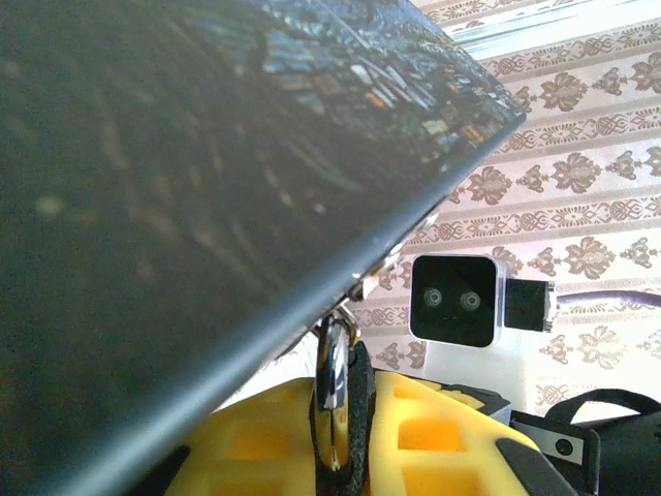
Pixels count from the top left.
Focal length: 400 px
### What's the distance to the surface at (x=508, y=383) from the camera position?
Approximately 188 mm.

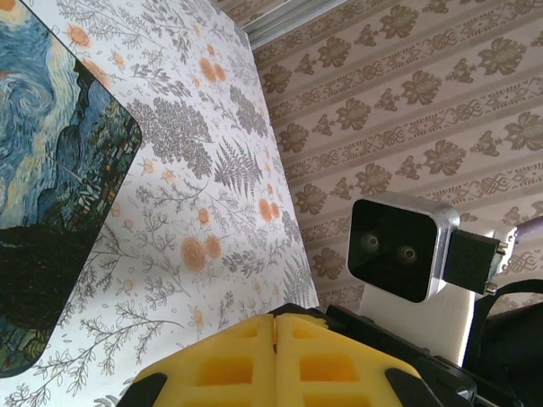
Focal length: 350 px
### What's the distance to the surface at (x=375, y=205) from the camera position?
Approximately 155 mm.

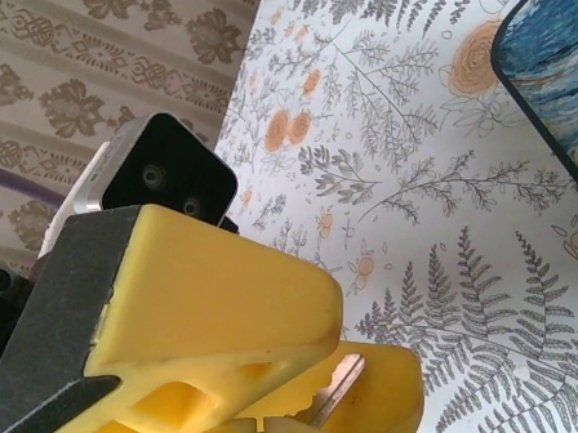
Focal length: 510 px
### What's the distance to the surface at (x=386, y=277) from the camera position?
Approximately 292 mm.

